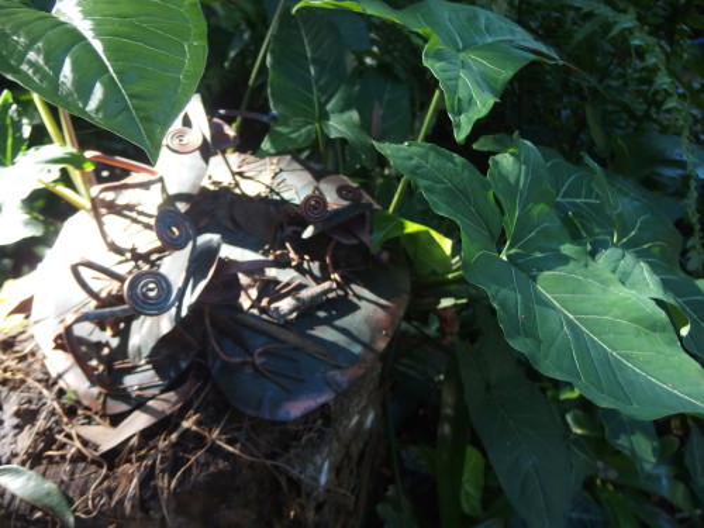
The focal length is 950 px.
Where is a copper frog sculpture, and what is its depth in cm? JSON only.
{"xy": [217, 282], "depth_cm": 68.9}
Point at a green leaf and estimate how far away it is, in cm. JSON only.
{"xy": [311, 86], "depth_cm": 83.3}
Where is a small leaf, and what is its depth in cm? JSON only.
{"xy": [414, 244], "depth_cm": 77.1}
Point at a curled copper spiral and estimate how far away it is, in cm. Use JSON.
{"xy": [148, 292], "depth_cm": 65.5}
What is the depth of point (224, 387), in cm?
67.6
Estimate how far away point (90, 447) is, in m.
0.67
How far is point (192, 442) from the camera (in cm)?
66.8
